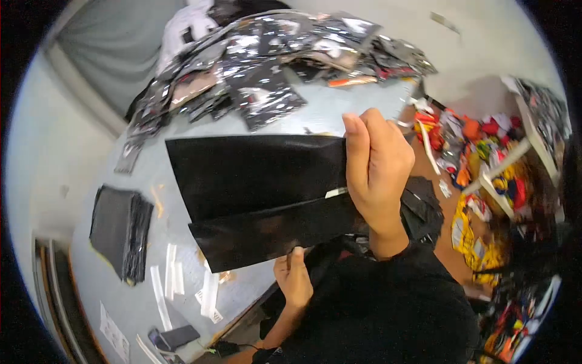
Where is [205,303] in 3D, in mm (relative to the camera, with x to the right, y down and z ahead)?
(-227, 313, 366)

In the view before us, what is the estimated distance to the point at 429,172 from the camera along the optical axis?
1059 millimetres

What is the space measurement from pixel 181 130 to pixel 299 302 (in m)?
0.707

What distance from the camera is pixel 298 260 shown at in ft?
0.802

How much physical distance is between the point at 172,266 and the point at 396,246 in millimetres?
568

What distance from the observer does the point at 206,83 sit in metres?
0.515

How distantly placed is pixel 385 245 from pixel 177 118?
79.7cm

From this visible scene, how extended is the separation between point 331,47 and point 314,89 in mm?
174

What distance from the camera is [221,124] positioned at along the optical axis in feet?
1.900

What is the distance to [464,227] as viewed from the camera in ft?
2.726

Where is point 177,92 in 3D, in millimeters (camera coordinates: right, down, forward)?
(-429, -332, 537)

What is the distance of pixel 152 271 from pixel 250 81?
2.346 feet

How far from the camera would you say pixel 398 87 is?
0.541m

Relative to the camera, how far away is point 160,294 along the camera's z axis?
38.3 centimetres

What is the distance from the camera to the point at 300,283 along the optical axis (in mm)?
250

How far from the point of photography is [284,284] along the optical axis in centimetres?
25.6

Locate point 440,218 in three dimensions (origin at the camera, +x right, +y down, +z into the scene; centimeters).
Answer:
(85.3, 21.1, 81.8)
